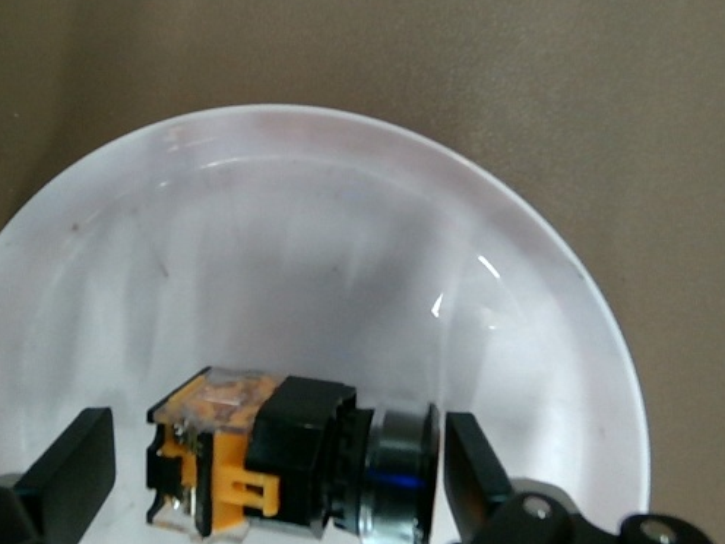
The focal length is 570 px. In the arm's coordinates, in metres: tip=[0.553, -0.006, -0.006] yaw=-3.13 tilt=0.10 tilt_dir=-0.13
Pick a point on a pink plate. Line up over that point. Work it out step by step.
Pink plate: at (290, 247)
Where the gripper would land: (284, 426)
Gap right in the image ≈ 0.003 m
Gap up in the image ≈ 0.053 m
Image right, in the arm's axes = (cos(yaw), sin(yaw)) = (cos(-3.13), sin(-3.13)) = (-1.000, -0.012)
Image up, in the arm's axes = (-sin(yaw), cos(yaw)) = (0.012, -1.000)
Move = gap right * image right + gap up * image up = 0.003 * (-1.000, -0.012) + 0.053 * (0.012, -1.000) = (-0.002, -0.053) m
New position = tip + move = (0.553, -0.006) + (-0.002, -0.053) = (0.551, -0.059) m
Distance to move = sqrt((-0.002)^2 + (-0.053)^2) = 0.053 m
Lined up to begin with (within 0.02 m)? 0.053 >= 0.02, so no
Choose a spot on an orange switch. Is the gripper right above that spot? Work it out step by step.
Orange switch: at (290, 455)
Where the gripper would land: (284, 426)
Gap right in the image ≈ 0.007 m
Gap up in the image ≈ 0.012 m, after correcting for the viewing angle (in raw pixels, the point is below the landing spot)
Image right, in the arm's axes = (cos(yaw), sin(yaw)) = (cos(-3.13), sin(-3.13)) = (-1.000, -0.012)
Image up, in the arm's axes = (-sin(yaw), cos(yaw)) = (0.012, -1.000)
Move = gap right * image right + gap up * image up = 0.007 * (-1.000, -0.012) + 0.012 * (0.012, -1.000) = (-0.007, -0.012) m
New position = tip + move = (0.553, -0.006) + (-0.007, -0.012) = (0.546, -0.018) m
Distance to move = sqrt((-0.007)^2 + (-0.012)^2) = 0.014 m
Lined up (within 0.02 m)? 0.014 < 0.02, so yes
